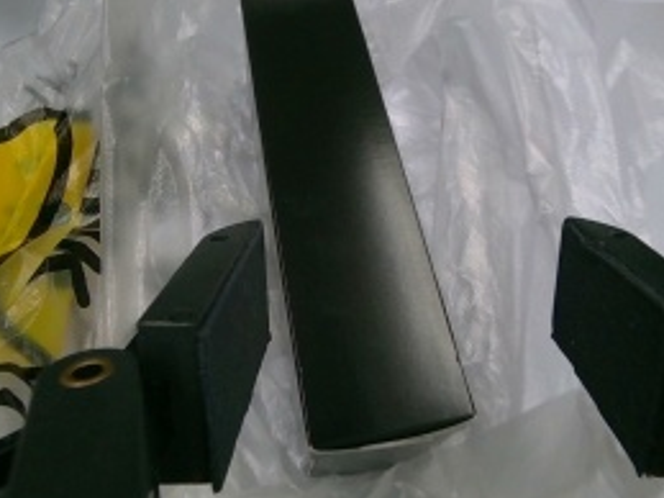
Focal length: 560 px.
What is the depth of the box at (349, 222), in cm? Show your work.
Actual size: about 4.8 cm
Edges: (276, 237), (415, 209)
Size in the image = sqrt((415 - 276)^2 + (237 - 209)^2) = 142 px
Depth = focal length * actual size / size in the image = 560 * 4.8 / 142 = 18.9 cm
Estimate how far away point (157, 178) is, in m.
0.229
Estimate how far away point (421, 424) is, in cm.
15.6
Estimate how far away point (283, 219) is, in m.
0.180
